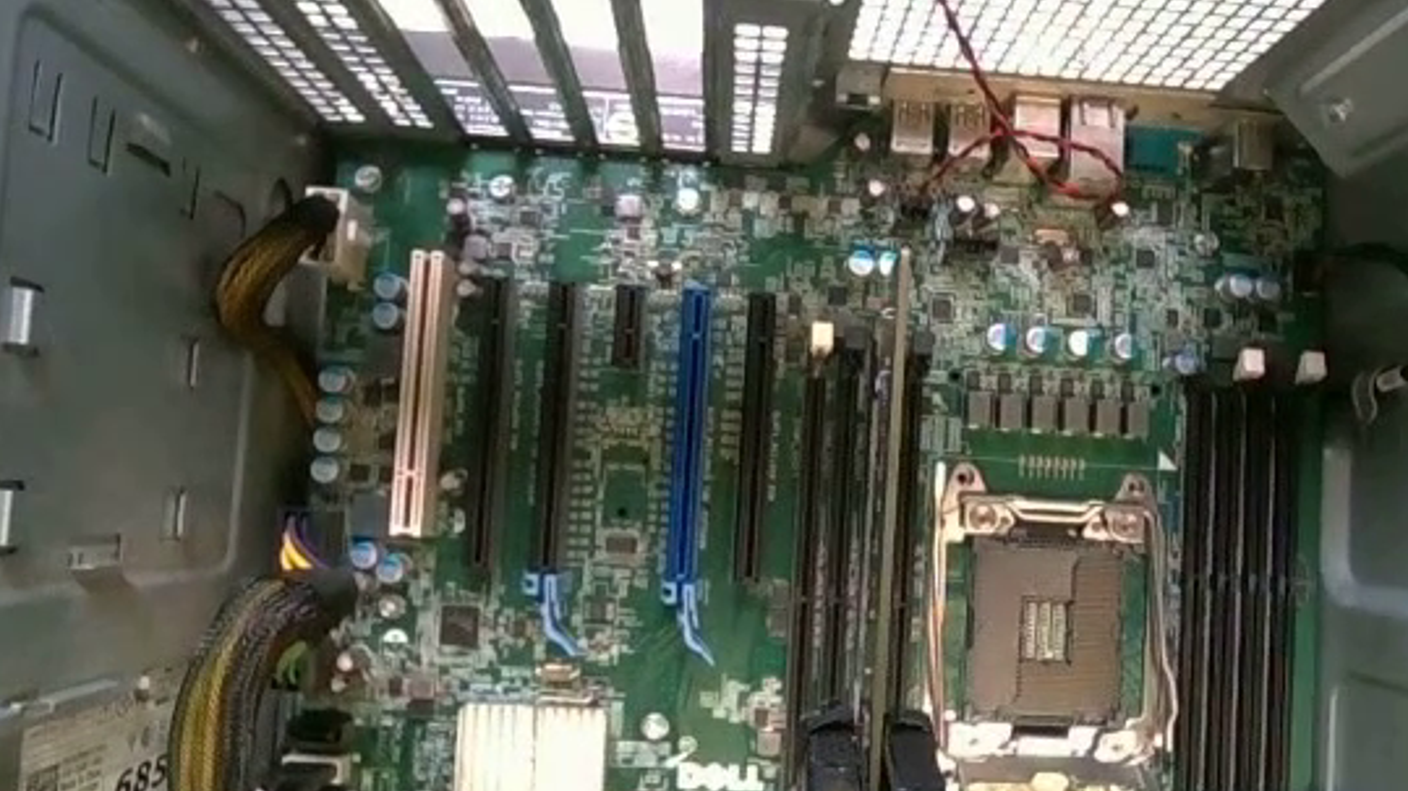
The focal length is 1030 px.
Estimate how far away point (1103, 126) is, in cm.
30.5
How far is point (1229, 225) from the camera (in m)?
0.34
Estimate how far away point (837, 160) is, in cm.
33.0
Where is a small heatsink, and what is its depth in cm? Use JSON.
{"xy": [531, 771], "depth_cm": 30.4}
